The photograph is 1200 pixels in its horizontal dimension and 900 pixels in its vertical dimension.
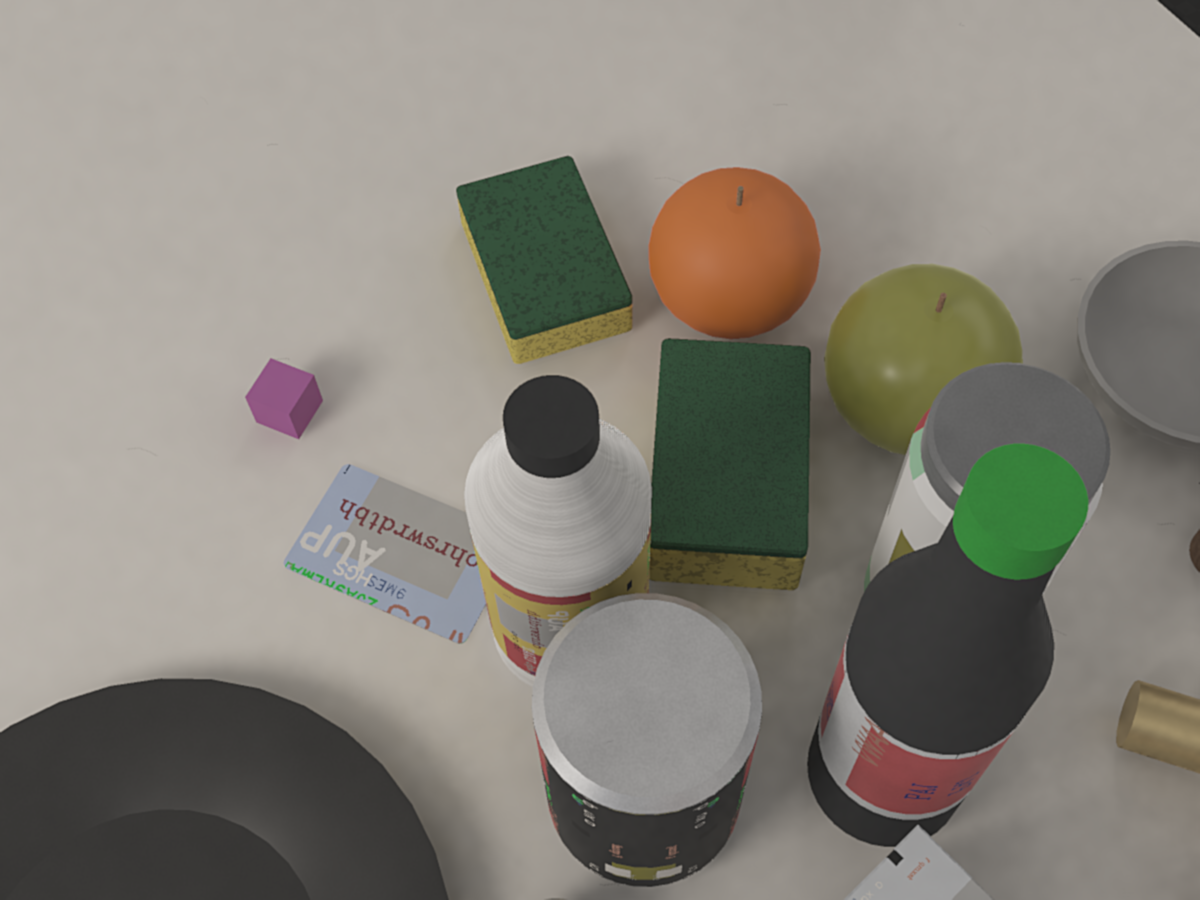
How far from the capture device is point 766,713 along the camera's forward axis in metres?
0.576

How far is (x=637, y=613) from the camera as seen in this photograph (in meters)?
0.479

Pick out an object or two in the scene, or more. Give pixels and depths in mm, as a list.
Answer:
- sponge (544, 259): 652 mm
- cube (284, 398): 625 mm

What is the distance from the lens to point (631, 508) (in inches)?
19.01

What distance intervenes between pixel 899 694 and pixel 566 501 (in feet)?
0.389

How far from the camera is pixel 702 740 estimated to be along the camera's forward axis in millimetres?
458

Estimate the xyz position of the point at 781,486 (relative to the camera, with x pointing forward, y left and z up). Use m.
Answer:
(0.582, -0.072, -0.015)

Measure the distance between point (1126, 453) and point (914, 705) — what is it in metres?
0.253

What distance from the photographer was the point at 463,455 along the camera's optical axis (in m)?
0.635

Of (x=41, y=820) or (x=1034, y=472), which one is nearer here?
(x=1034, y=472)

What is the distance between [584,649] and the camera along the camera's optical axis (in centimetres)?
47.4

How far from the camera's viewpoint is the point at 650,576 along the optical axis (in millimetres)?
599

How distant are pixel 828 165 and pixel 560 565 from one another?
0.316 m

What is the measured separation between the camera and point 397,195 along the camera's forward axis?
0.705 meters

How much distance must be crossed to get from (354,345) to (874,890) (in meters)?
0.336

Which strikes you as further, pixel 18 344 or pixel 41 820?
pixel 18 344

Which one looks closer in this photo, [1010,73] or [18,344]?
[18,344]

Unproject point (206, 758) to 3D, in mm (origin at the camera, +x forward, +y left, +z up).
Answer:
(561, 151, -118)
